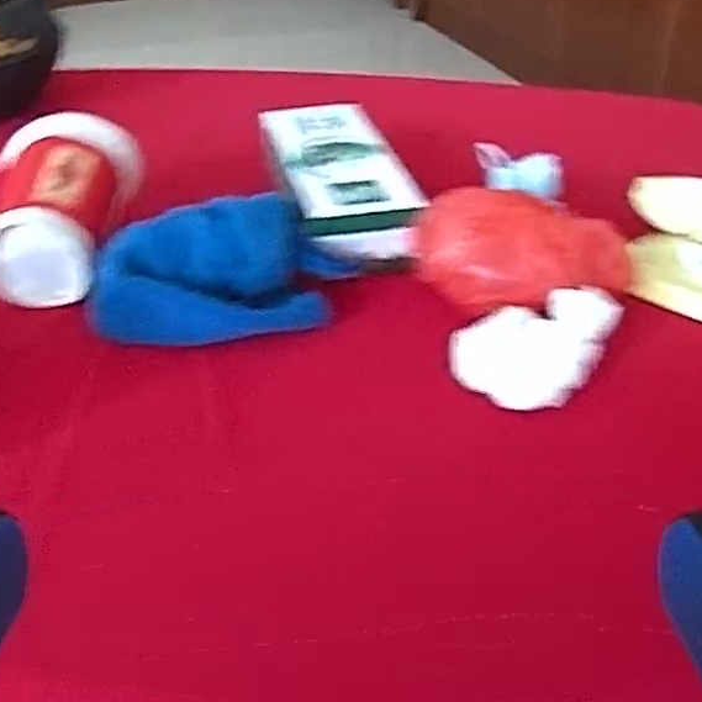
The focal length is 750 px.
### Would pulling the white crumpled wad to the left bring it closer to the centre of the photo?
yes

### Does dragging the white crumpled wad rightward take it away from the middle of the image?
yes

